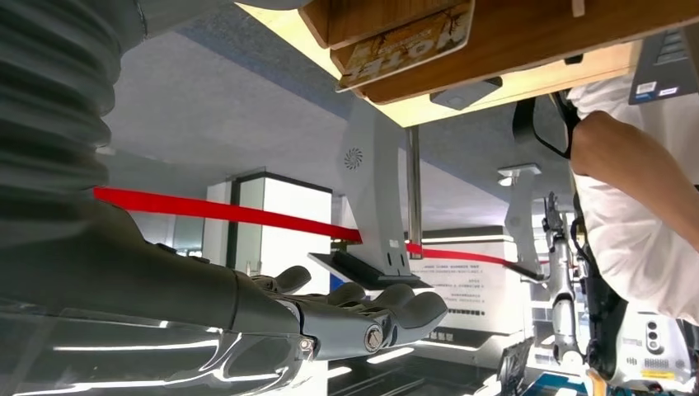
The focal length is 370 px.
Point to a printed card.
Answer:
(405,46)

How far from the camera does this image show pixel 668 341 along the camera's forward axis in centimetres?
155.6

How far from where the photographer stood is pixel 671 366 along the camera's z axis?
1.541 metres

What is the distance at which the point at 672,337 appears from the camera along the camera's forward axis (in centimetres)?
155.9

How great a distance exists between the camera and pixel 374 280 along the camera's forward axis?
1294mm

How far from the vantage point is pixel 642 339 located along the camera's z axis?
157.9cm

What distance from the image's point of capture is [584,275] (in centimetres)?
188.0

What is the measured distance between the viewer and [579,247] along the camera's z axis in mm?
1865
